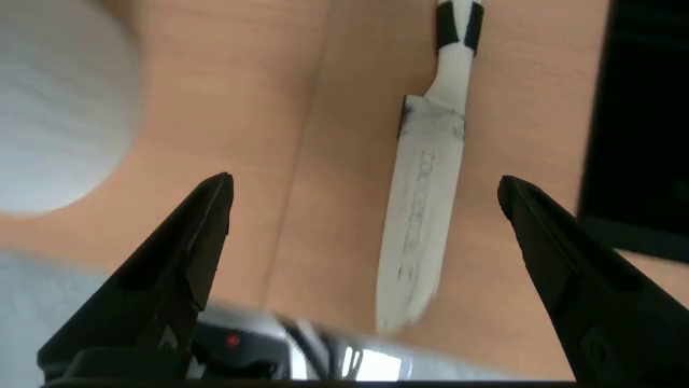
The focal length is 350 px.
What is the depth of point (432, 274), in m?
0.22
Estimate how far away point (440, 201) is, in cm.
22.8
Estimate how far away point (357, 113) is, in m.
0.25
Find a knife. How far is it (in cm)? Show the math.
Location: (427, 205)
Edges: (396, 162), (458, 172)
Apparent span = √((458 − 396)² + (172 − 162)²) = 63 px
Physical span ≈ 4.2 cm
Distance from the camera = focal length × physical span / apparent span = 350 × 4.2 / 63 = 23.3 cm
